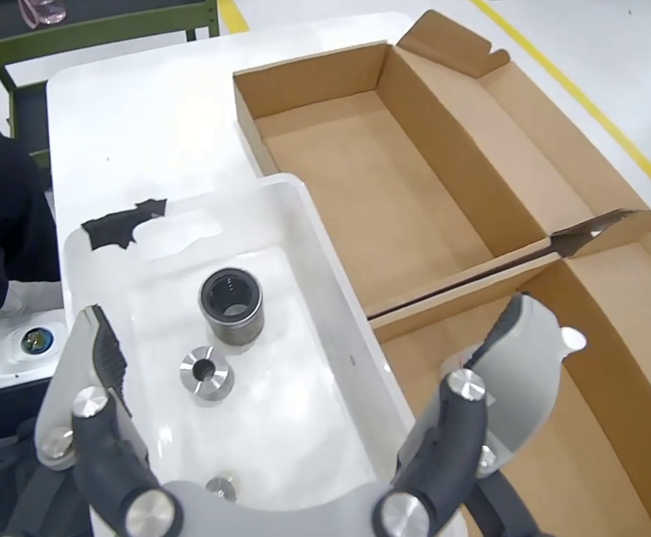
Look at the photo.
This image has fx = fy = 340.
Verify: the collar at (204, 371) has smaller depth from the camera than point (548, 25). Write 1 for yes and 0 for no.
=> 1
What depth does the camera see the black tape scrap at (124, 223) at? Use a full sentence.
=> From the lens, the black tape scrap at (124, 223) is about 25.6cm away.
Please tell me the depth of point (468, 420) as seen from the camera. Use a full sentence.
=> The camera is separated from point (468, 420) by 7.8cm.
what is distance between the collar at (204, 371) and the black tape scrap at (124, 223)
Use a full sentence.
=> In the real scene, the collar at (204, 371) and the black tape scrap at (124, 223) are separated by 13.5cm, point to point.
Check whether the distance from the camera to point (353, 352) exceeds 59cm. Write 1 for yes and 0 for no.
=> 0
